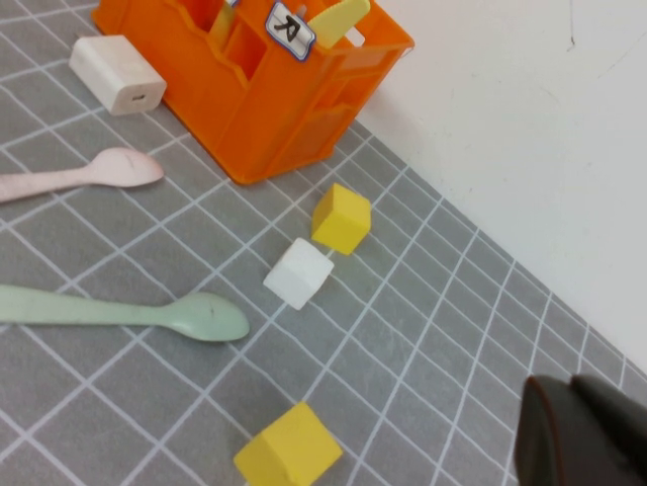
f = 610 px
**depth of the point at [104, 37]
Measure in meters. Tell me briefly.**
0.461 m from the camera.

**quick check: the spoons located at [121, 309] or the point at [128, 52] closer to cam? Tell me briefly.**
The spoons located at [121, 309] is the nearer one.

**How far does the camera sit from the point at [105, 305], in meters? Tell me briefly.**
That's 0.341 m.

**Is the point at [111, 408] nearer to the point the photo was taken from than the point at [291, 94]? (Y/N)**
Y

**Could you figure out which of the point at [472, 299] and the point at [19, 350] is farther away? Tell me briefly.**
My answer is the point at [472, 299].

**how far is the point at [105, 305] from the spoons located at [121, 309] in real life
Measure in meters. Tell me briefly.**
0.009 m or so.

